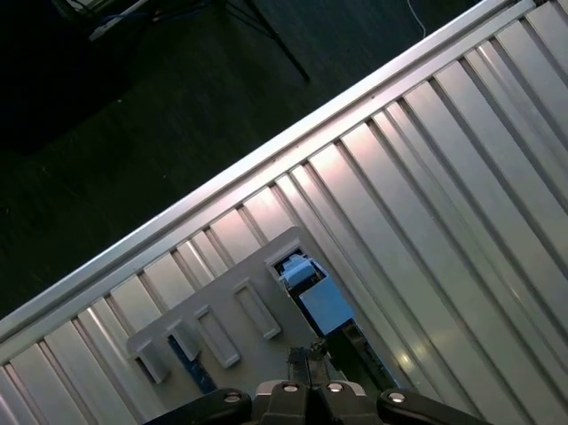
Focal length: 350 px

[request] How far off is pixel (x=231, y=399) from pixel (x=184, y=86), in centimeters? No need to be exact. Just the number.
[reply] 123
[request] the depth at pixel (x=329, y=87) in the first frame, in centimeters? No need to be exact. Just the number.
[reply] 119
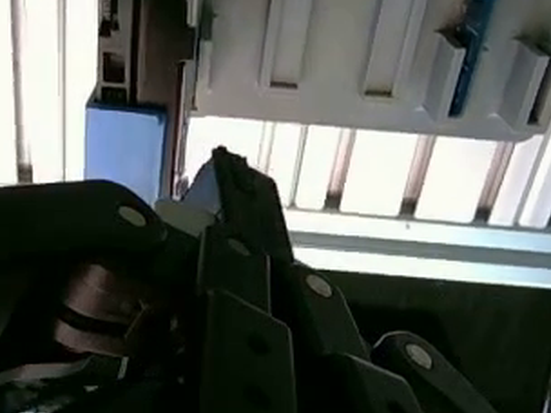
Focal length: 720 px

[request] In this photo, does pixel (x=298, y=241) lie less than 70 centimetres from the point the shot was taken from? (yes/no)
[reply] Yes
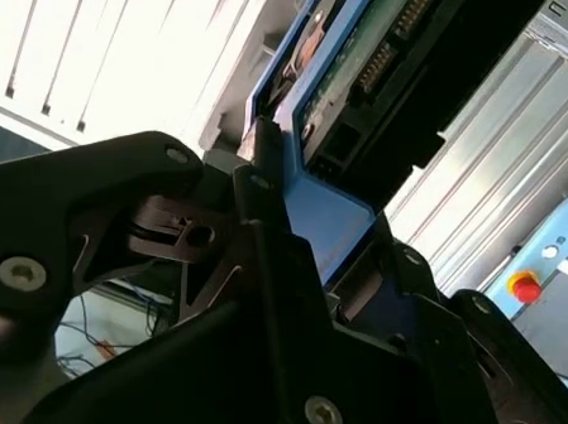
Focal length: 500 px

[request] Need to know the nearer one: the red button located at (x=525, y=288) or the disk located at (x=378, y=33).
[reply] disk
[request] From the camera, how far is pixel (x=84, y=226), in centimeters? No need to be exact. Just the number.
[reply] 9
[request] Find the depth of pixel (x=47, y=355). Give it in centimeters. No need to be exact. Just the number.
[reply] 7
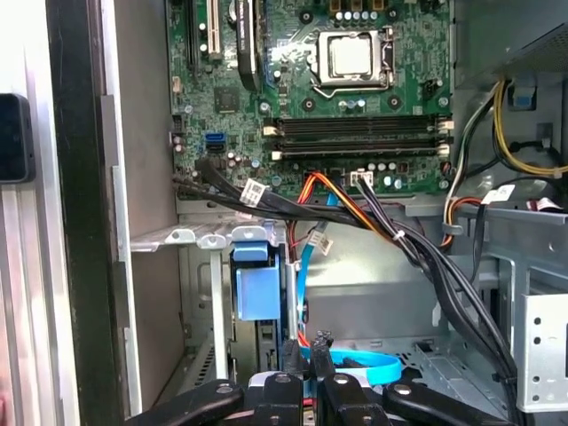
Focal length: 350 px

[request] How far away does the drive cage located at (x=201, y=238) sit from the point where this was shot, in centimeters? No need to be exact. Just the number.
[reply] 17
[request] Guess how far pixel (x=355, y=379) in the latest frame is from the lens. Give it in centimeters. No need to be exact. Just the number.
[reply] 11
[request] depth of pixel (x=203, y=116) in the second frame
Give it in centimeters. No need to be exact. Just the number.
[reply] 35
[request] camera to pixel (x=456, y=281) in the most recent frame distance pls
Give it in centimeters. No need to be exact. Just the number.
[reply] 24
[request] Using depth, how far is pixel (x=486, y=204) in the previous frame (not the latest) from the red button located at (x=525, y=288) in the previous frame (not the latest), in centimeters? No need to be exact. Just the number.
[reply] 10
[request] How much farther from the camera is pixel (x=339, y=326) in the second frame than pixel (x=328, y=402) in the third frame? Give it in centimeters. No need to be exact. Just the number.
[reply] 5
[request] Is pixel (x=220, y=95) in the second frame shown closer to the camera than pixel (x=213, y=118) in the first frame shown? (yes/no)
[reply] Yes
